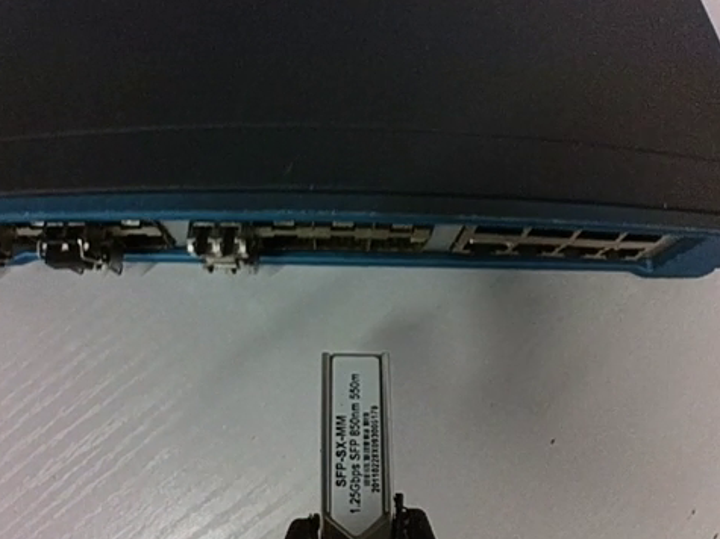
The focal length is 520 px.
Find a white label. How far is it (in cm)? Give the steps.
Pixel: (356, 401)
Opposite edges: (328, 446), (384, 446)
Span in the image = 384 − 328 = 56 px
Actual span ≈ 1.0 cm
Depth = focal length × actual span ÷ span in the image = 520 × 1.0 ÷ 56 = 9.3 cm
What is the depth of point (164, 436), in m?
0.132
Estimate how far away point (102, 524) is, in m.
0.124
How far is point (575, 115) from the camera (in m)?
0.117
